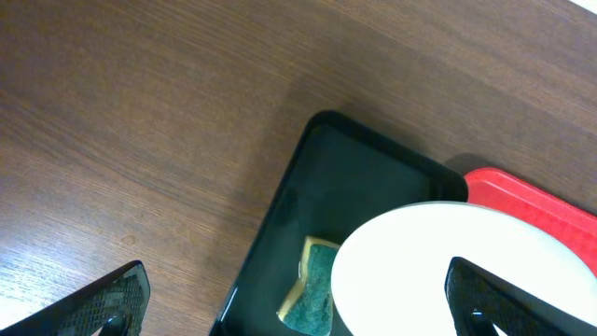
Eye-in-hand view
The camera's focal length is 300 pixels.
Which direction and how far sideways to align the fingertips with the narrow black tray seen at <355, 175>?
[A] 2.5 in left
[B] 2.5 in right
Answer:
B
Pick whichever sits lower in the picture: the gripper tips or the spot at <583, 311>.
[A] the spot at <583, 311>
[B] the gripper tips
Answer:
A
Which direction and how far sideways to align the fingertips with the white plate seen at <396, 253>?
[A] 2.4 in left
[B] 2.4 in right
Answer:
B
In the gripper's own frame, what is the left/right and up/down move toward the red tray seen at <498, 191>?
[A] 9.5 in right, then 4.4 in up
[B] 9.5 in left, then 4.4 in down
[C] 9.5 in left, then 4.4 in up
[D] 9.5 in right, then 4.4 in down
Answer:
D
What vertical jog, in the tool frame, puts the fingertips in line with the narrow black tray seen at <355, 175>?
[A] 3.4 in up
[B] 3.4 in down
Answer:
B
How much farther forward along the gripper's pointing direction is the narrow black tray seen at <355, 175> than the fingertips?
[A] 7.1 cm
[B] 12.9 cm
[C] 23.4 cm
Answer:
C
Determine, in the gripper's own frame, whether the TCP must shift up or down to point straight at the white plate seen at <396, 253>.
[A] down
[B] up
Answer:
A
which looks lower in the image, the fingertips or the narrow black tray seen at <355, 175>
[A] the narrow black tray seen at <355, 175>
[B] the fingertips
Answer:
B
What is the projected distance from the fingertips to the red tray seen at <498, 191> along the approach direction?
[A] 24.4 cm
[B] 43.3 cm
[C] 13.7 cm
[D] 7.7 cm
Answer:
A
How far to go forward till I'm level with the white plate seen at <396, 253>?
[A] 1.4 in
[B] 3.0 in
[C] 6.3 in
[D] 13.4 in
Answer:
B
